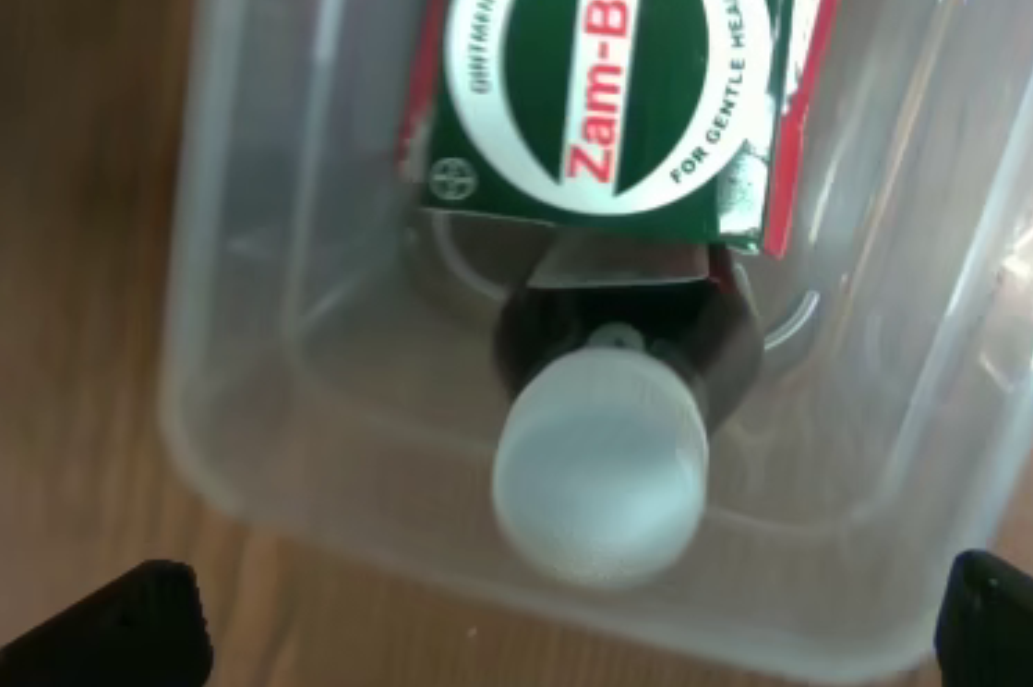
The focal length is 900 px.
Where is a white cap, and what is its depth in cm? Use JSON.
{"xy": [602, 461], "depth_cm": 12.3}
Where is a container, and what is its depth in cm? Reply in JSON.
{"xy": [1020, 20], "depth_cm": 20.6}
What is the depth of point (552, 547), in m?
0.124
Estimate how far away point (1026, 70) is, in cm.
20.9
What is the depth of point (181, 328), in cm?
14.4
